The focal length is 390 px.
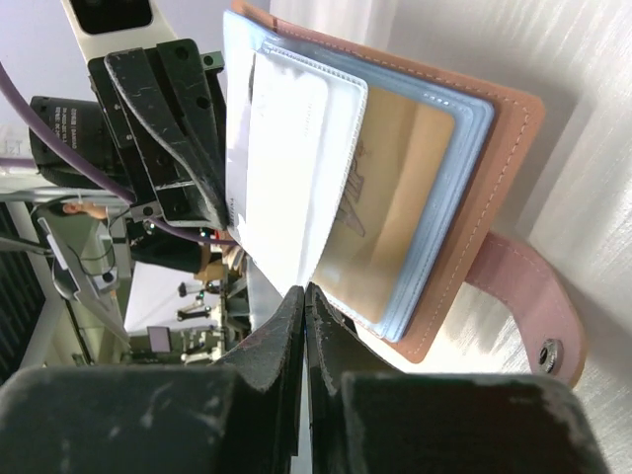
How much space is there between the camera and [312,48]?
0.135 meters

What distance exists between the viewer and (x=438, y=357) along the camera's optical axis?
0.547 feet

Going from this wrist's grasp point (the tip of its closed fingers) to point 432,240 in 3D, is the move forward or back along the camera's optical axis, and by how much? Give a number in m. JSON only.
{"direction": "back", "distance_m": 0.027}

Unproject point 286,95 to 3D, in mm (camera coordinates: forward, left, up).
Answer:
(132, 10, 49)

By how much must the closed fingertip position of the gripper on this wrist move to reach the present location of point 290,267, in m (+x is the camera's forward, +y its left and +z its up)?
(0.006, 0.006, 0.009)

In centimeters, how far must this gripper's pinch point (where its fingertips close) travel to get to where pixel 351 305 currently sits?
1.8

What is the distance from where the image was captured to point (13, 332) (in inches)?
149.35

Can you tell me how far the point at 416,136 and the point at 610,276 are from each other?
6.2cm

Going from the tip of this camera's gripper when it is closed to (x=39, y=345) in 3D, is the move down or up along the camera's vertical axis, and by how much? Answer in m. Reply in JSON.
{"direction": "down", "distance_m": 1.103}

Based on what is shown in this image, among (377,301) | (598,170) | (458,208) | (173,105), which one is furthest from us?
(173,105)

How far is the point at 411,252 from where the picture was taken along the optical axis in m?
0.128

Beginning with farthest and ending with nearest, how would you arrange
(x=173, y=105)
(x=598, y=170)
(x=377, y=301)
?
1. (x=173, y=105)
2. (x=377, y=301)
3. (x=598, y=170)

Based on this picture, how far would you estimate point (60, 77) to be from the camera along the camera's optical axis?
25.79 inches

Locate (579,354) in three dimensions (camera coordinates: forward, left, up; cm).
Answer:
(9.4, -6.5, -2.8)

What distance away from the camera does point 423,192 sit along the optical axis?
0.392 feet

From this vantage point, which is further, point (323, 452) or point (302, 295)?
point (302, 295)

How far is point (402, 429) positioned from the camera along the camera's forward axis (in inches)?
1.21

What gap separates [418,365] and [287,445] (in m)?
0.137

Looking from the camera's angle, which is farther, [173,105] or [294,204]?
[173,105]

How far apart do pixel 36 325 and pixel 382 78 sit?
5.234m

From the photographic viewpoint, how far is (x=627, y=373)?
0.296ft

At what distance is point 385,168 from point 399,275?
3.6 cm

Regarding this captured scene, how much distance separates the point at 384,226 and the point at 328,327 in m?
0.047

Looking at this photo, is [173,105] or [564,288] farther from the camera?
[173,105]

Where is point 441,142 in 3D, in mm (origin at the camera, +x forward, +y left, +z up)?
(111, -36, 28)

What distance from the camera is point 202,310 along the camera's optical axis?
3.127m

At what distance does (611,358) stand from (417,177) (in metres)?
0.069
